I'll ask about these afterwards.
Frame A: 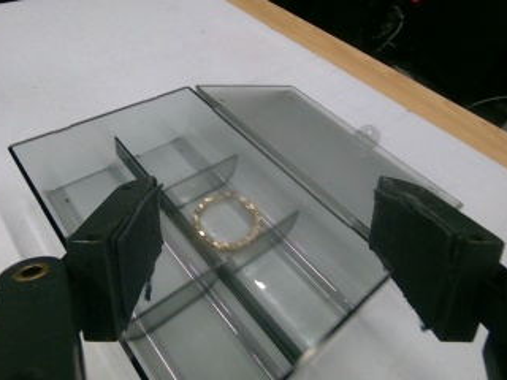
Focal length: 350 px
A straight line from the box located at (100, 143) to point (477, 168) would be 0.304 metres long.
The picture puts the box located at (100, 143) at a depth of 0.226 metres.
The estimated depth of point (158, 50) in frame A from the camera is 0.360 metres.
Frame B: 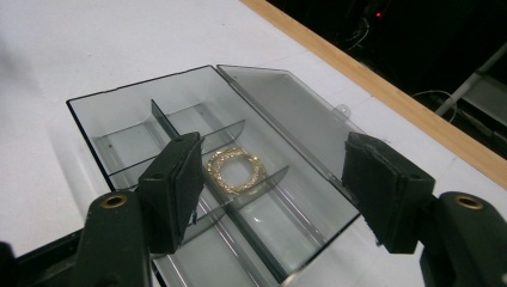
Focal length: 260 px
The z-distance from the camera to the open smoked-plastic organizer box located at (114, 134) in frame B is 0.224 metres.
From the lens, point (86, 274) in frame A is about 0.064 metres away.
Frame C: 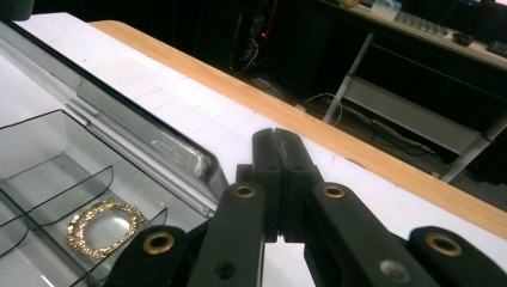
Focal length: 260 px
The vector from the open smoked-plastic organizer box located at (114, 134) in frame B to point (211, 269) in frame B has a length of 0.141 metres.
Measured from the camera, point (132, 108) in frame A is 0.223 metres away.
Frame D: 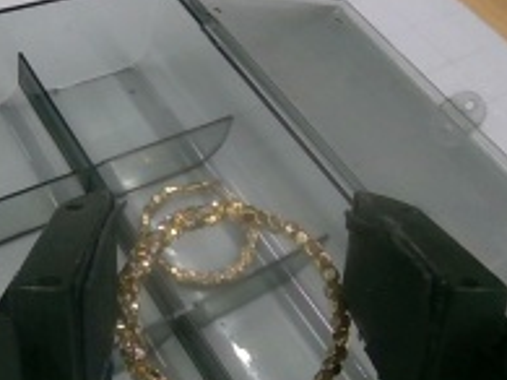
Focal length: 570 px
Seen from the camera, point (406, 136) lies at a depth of 0.275 metres.
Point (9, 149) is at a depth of 0.209 metres.
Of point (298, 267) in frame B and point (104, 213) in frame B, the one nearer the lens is point (104, 213) in frame B.
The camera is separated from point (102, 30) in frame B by 0.327 metres.
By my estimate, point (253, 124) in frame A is 0.299 metres from the camera.
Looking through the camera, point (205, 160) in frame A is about 0.262 metres away.
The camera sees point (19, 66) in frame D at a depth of 0.209 metres.
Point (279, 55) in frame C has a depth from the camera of 1.803 metres.
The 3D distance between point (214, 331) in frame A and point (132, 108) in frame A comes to 0.148 metres.
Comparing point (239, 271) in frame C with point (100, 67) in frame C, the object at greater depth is point (100, 67) in frame C.
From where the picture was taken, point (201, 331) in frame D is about 0.185 metres away.
